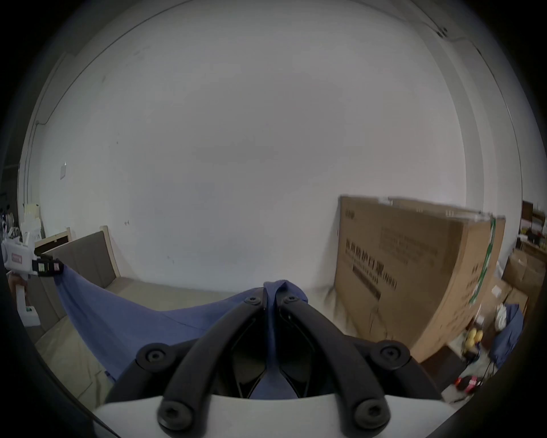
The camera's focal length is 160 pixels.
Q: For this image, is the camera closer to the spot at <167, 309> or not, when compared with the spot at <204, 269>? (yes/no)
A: Yes.
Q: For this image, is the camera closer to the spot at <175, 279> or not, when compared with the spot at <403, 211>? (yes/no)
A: No.
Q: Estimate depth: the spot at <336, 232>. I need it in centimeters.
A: 77.3 cm.
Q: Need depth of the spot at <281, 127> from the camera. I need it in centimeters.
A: 67.3 cm.
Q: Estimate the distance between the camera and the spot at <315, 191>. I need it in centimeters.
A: 73.2 cm.
